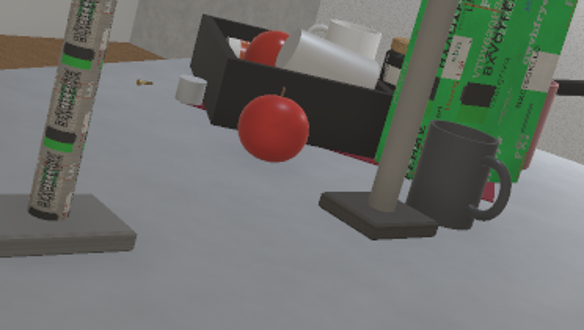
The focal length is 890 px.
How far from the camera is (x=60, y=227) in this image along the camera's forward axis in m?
0.564

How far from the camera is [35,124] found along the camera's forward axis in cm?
80.1

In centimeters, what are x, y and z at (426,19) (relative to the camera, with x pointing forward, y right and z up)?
(73.9, 11.2, 12.1)

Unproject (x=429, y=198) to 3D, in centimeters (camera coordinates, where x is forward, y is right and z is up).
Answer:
(83.4, 12.7, -3.1)

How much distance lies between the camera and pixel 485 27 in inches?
37.05

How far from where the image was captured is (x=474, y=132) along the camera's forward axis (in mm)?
871

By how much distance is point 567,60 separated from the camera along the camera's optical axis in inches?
60.00

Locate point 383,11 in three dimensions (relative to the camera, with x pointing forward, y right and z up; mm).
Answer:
(1647, 170, 284)

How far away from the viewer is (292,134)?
2.813 ft

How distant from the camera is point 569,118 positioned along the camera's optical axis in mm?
1537

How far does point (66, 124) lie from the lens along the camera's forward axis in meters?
0.552

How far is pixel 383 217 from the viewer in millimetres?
763

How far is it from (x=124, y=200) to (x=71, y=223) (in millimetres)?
109
